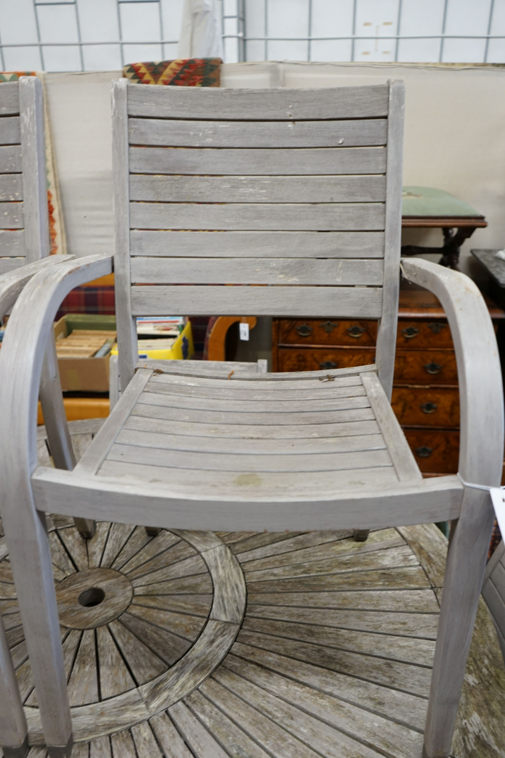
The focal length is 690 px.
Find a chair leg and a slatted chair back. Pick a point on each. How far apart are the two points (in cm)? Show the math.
Chair leg: at (59, 424), depth ≈ 124.8 cm
Slatted chair back: at (258, 204), depth ≈ 119.9 cm
Offset in the image plane ≈ 52.9 cm
Depth offset = 124.8 - 119.9 = 4.9 cm
Straight-line distance = √(offset in the image plane² + depth offset²) = √(52.9² + 4.9²) = 53.1 cm
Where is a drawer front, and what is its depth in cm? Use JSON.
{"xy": [327, 332], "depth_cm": 186.0}
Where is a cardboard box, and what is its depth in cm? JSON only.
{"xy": [84, 366], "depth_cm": 200.5}
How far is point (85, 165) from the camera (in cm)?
215.9
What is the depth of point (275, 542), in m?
1.319
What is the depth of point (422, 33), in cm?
262.9
